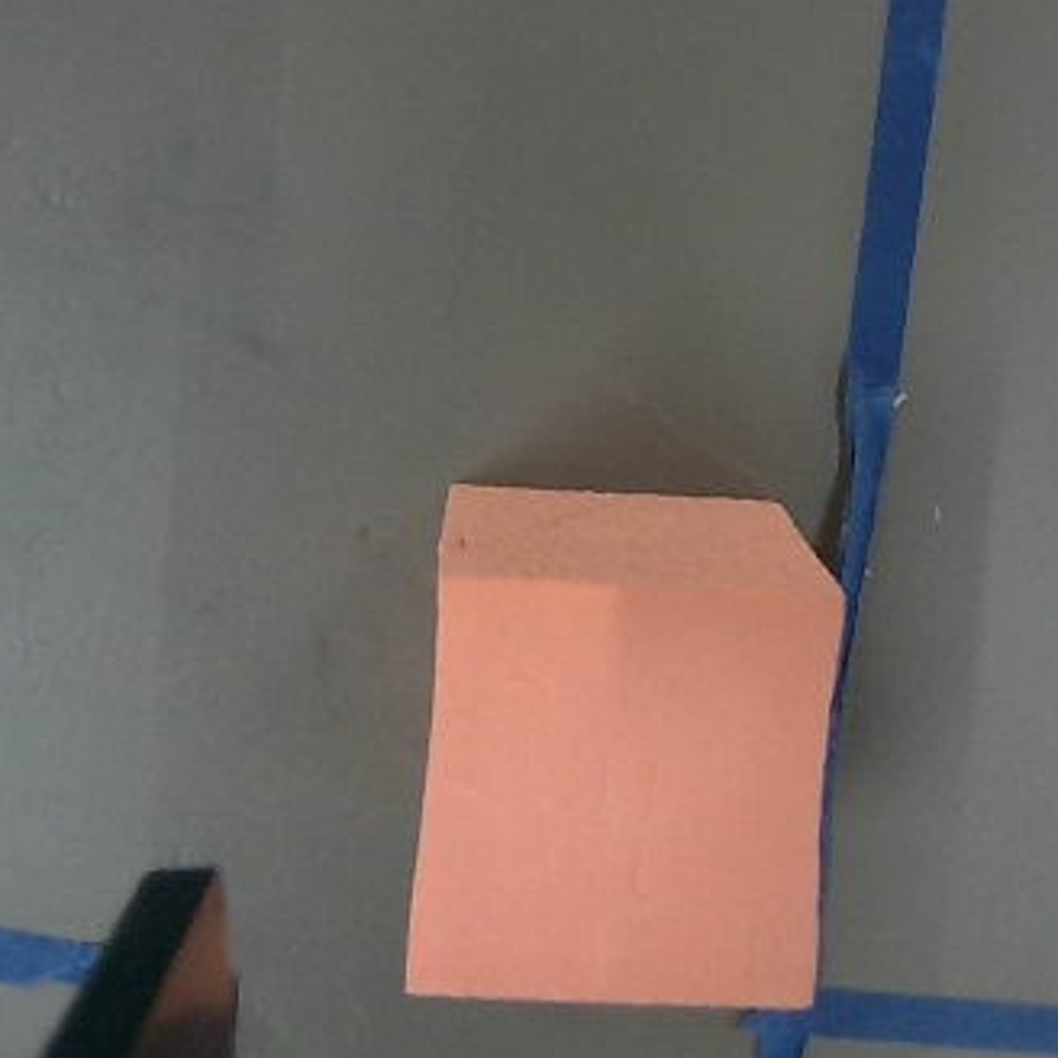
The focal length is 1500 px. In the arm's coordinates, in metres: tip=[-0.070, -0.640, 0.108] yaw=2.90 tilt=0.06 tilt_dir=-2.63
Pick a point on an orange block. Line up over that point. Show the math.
Orange block: pixel (637, 643)
Going straight down, the gripper lands at: (636, 748)
Offset right in the picture ≈ 0.001 m
Offset up in the picture ≈ 0.015 m
Picture right, in the arm's axes = (cos(yaw), sin(yaw)) = (cos(2.90), sin(2.90)) = (-0.971, 0.239)
Picture up, in the arm's axes = (-sin(yaw), cos(yaw)) = (-0.239, -0.971)
Move = offset right · picture right + offset up · picture up = 0.001 · (-0.971, 0.239) + 0.015 · (-0.239, -0.971) = (-0.005, -0.014) m
New position = tip + move = (-0.070, -0.640) + (-0.005, -0.014) = (-0.075, -0.654) m
Length of the move = √((-0.005)² + (-0.014)²) = 0.015 m
Lined up before the move (within 0.02 m)? 0.015 < 0.02, so yes
